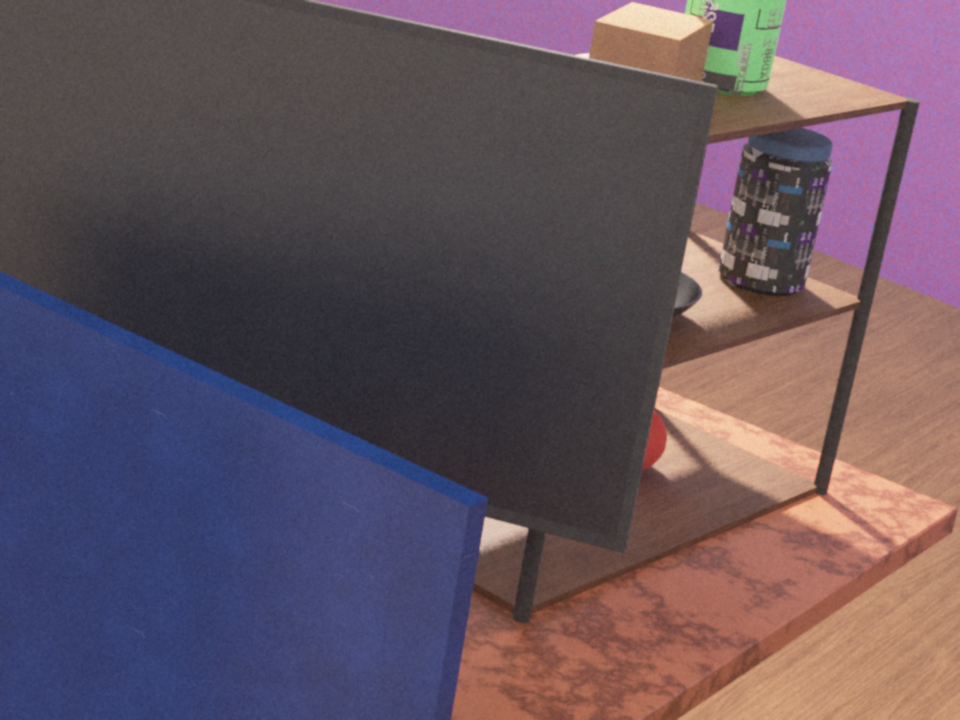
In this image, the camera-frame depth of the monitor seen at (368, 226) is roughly 5ft.
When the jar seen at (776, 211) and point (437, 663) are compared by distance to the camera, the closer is point (437, 663).
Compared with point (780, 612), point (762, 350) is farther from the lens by 9ft.
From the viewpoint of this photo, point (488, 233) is 5ft away.
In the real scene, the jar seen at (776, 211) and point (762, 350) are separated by 9ft, point to point.
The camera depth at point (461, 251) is 5ft.
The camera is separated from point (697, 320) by 6ft.
